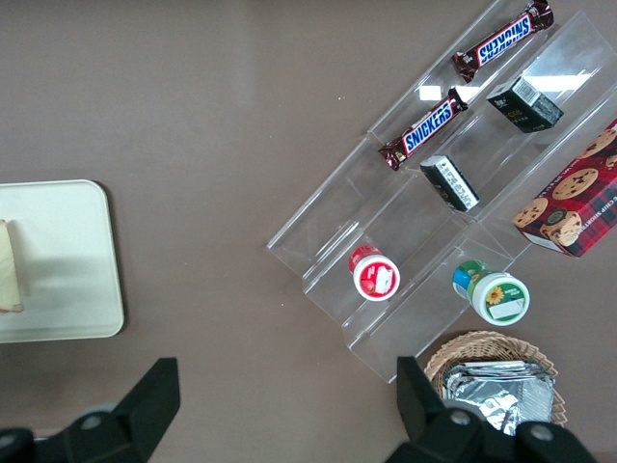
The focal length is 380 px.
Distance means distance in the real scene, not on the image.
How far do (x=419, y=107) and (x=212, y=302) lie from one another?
1.441ft

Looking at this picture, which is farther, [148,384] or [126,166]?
[126,166]

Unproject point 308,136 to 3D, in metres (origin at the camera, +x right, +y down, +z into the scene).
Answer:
(-0.010, -0.139, 0.575)

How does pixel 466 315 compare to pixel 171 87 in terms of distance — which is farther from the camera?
pixel 466 315

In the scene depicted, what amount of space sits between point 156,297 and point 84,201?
184mm

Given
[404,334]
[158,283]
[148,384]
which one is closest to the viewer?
[148,384]

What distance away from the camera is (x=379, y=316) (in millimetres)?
547

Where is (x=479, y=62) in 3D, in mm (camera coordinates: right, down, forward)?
(209, -211, 487)

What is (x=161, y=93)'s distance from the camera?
1.860 feet

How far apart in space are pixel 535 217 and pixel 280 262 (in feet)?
1.171

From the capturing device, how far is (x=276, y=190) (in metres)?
0.588

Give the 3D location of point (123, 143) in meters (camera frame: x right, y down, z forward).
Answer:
(-0.287, -0.129, 0.578)

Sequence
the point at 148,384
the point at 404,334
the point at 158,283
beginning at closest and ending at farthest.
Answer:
the point at 148,384 < the point at 404,334 < the point at 158,283

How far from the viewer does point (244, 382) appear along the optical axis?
0.637 meters

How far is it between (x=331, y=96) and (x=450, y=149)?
0.636 ft

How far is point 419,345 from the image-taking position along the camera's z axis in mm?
552

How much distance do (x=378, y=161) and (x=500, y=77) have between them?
0.662 ft

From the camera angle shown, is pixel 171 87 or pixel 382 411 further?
pixel 382 411

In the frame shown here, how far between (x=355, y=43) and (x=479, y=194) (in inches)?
11.29

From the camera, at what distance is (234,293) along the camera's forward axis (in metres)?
0.613

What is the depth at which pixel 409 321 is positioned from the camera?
21.57 inches

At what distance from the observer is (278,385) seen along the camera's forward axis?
63.8 cm

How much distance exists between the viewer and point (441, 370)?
1.994 feet
